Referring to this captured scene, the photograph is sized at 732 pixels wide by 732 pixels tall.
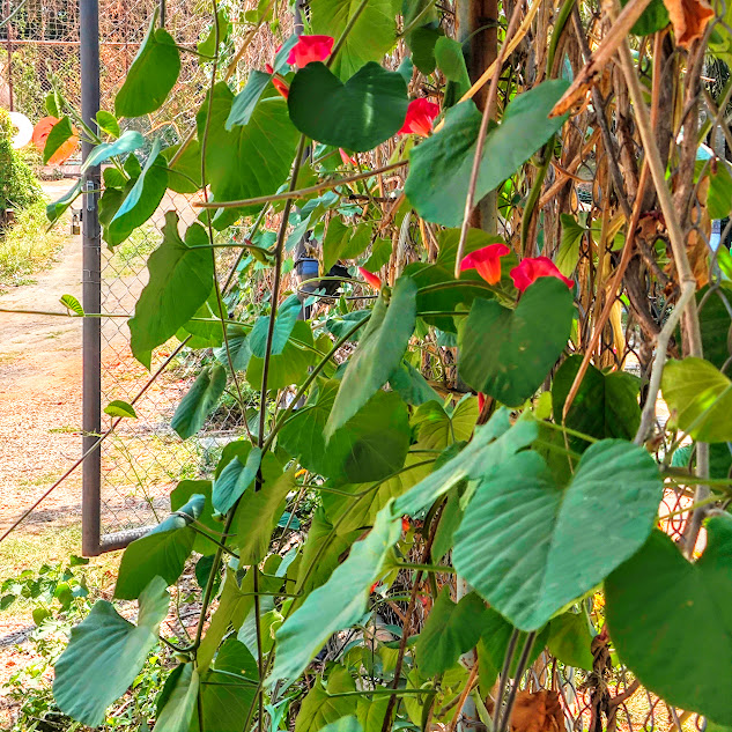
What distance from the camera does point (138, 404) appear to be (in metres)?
3.81

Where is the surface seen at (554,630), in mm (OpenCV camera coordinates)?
(141, 199, 624)

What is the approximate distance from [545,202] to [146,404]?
3.30m

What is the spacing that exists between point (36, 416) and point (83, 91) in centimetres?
204

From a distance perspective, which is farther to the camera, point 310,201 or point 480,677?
point 310,201

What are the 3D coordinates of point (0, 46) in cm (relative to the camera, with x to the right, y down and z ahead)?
(-170, -149, 387)

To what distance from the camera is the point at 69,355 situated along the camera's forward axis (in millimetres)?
4512

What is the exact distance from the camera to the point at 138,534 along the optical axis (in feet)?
7.93

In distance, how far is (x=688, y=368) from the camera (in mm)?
337

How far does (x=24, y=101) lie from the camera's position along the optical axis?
5363 mm

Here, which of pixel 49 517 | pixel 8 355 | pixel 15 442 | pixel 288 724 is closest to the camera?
pixel 288 724

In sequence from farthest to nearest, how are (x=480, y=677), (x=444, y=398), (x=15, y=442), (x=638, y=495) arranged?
(x=15, y=442)
(x=444, y=398)
(x=480, y=677)
(x=638, y=495)

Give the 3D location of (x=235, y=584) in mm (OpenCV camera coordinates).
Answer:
(-106, 178, 676)

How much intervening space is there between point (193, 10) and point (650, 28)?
9.44ft

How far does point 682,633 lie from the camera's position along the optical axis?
0.28 m

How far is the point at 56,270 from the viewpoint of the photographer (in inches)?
230

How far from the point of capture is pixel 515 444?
0.30m

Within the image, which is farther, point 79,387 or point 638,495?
point 79,387

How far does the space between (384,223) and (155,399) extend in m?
2.99

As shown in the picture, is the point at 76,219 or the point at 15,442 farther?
the point at 15,442

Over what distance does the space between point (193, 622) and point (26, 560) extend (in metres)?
0.59

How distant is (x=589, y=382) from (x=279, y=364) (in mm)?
442

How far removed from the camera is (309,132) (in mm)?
486
